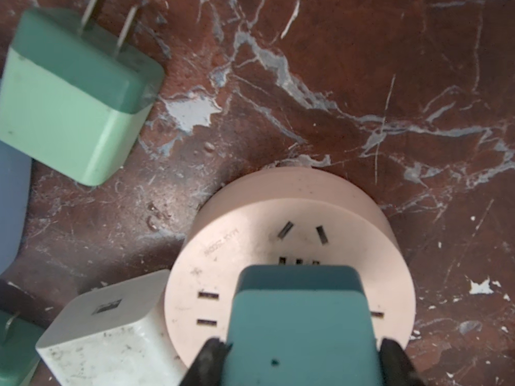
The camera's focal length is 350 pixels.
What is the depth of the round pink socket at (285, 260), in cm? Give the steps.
Real size ≈ 8.7 cm
Edge pixels: (171, 269), (400, 253)
Size in the image = sqrt((400 - 171)^2 + (269 - 253)^2) = 230 px
Distance from the camera = focal length * real size / size in the image = 350 * 8.7 / 230 = 13.2 cm
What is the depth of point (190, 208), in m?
0.156
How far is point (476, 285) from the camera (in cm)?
17.1
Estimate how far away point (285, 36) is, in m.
0.133
